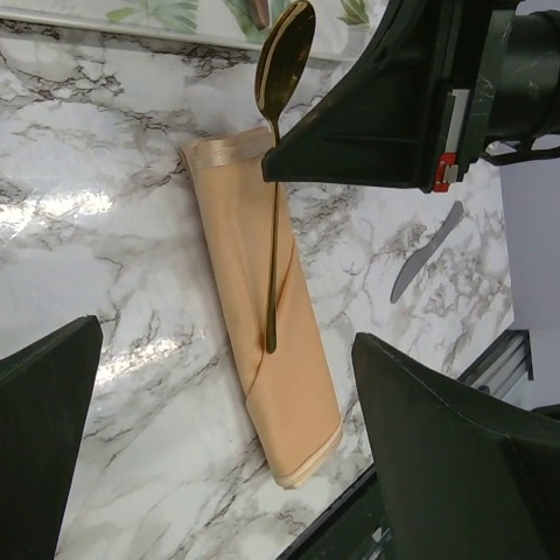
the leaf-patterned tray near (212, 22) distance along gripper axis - 25.3 centimetres
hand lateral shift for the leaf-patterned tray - 1.4 centimetres left
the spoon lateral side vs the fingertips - right
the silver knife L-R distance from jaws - 19.7 centimetres right
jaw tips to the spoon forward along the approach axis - 14.4 centimetres
